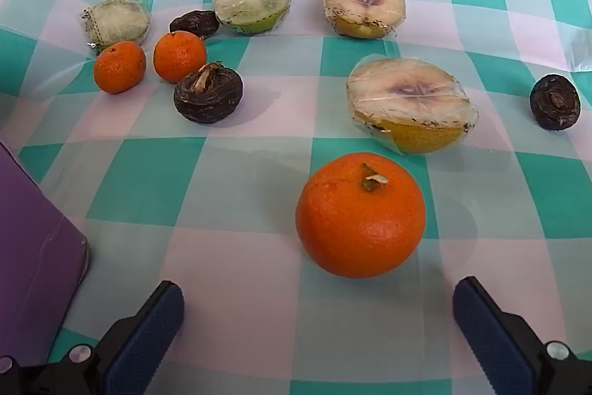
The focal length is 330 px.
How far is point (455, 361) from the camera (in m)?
0.098
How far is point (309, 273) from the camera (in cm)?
12.1
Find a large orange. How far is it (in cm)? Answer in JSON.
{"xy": [361, 216], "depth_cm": 9.6}
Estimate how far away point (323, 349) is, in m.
0.103
